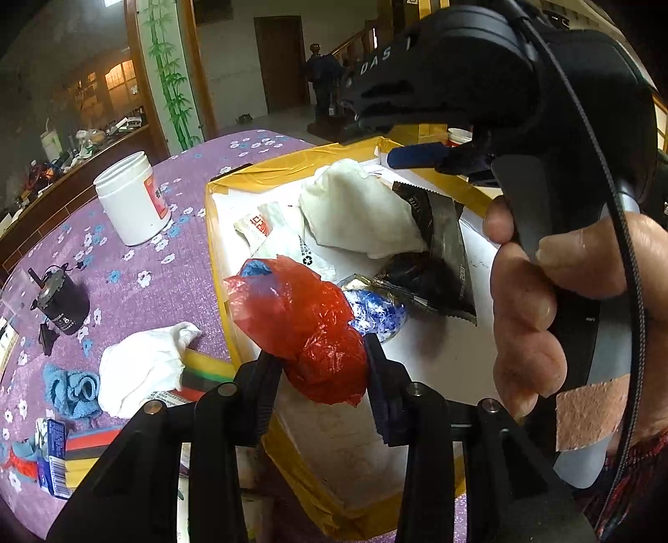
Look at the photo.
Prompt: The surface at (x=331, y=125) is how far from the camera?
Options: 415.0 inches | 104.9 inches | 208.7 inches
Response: 104.9 inches

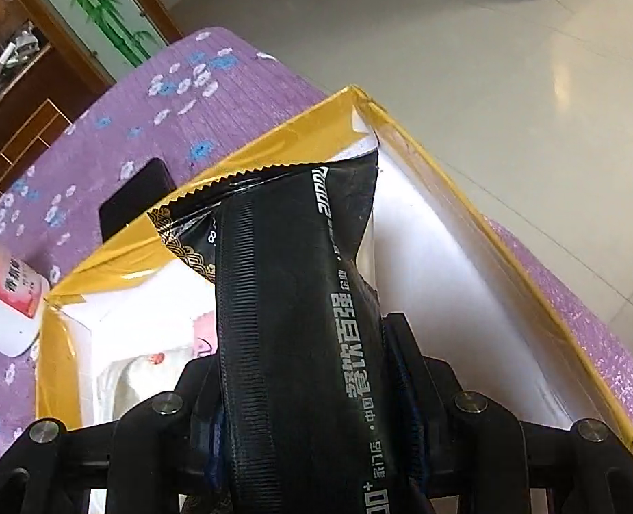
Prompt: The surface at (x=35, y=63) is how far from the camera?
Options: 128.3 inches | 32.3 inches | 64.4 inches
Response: 32.3 inches

